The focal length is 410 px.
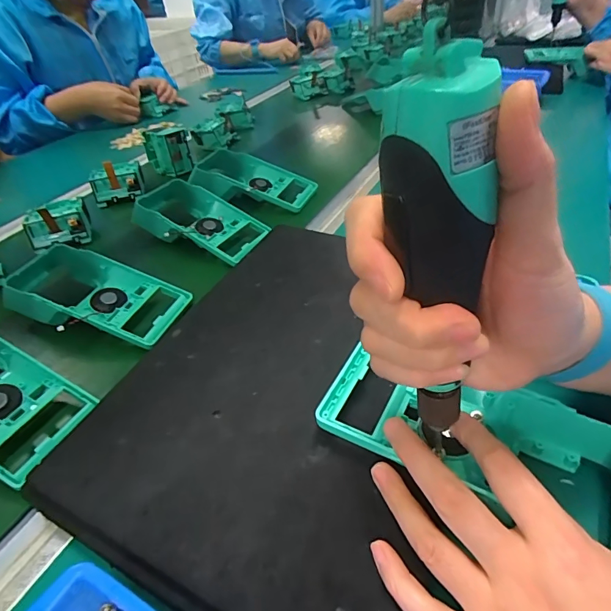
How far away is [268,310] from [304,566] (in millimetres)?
214

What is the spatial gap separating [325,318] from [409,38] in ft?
5.097

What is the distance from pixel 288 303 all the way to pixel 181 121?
2.722ft

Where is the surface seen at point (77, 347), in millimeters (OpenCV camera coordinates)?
(-227, 42, 410)

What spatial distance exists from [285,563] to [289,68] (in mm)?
1410

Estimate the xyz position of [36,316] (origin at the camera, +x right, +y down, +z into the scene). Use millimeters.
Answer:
(-276, 12, 423)

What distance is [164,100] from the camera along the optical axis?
1.000m

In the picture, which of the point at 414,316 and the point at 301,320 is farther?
the point at 301,320

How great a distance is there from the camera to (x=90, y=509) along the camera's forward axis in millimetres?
249

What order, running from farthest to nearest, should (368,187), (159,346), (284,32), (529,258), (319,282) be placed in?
(284,32), (368,187), (319,282), (159,346), (529,258)

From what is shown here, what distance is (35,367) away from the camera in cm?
35.1

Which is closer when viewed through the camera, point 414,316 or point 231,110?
point 414,316

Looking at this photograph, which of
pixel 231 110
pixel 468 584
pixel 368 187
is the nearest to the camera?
pixel 468 584

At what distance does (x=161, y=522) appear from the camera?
239 millimetres

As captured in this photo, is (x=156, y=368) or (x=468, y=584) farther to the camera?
(x=156, y=368)

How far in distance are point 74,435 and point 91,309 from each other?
0.165 meters

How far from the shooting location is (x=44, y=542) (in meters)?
0.264

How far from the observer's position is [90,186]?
673 millimetres

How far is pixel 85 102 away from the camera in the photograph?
0.909 m

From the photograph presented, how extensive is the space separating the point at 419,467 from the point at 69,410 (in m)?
0.289

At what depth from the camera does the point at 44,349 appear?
16.39 inches

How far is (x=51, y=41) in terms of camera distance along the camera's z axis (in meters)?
0.892

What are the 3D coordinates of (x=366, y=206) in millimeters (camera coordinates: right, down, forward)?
(26, -41, 172)
